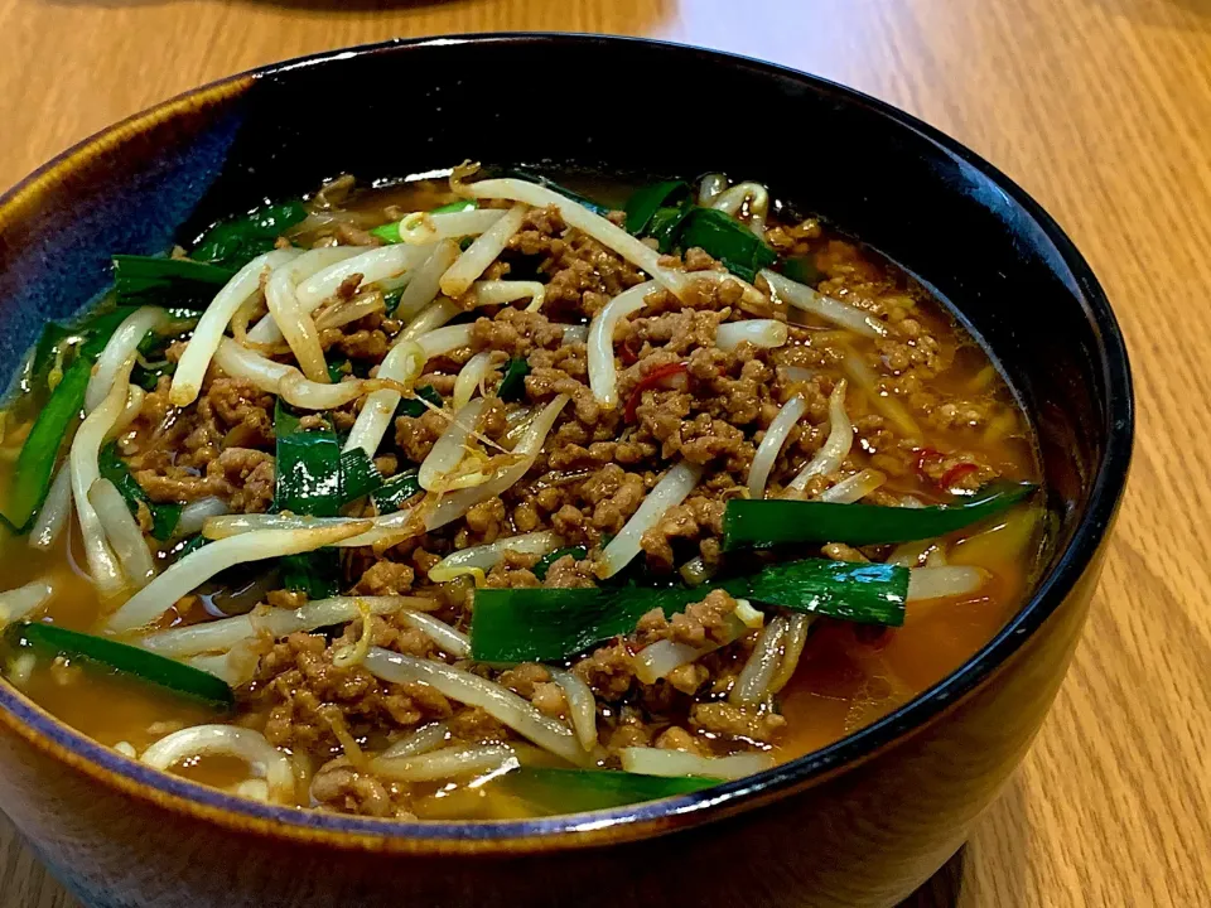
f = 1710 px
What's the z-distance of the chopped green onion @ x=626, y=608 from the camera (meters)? Its depth is about 0.230 m.
